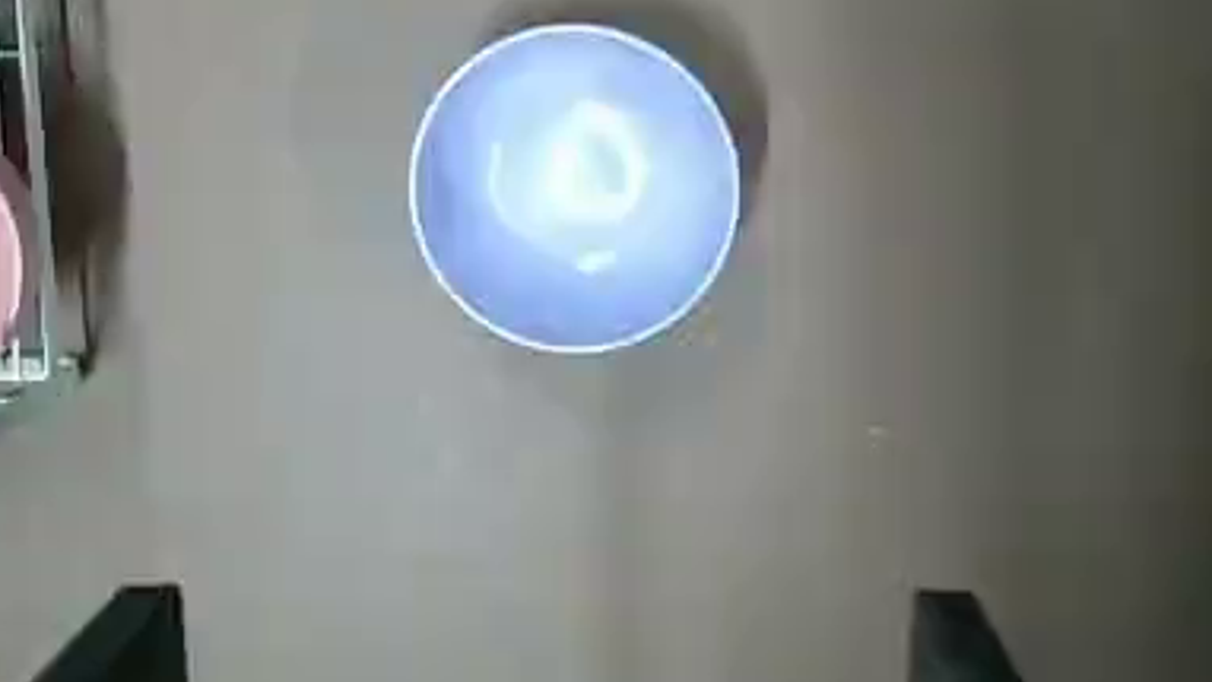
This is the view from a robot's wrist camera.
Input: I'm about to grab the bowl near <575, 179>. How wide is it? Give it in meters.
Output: Probably around 0.138 meters.
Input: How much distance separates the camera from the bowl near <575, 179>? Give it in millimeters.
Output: 550 millimeters, roughly.
